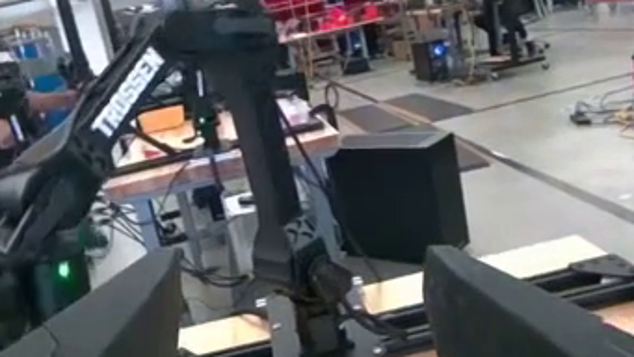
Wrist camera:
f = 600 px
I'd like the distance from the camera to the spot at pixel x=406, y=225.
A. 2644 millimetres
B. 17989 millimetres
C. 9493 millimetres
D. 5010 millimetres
A.
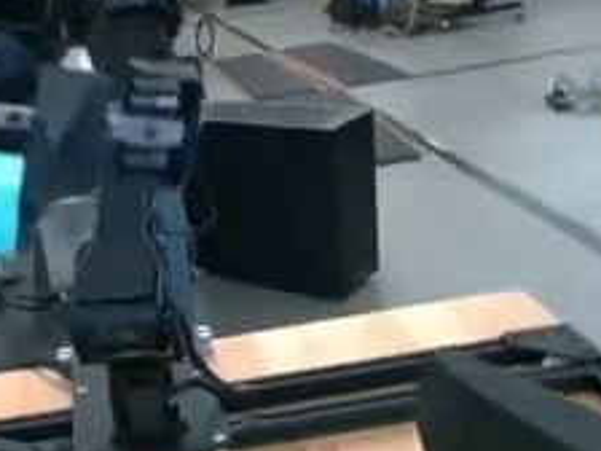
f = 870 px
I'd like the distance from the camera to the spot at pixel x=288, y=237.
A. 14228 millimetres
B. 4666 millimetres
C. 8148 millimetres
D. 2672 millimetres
D.
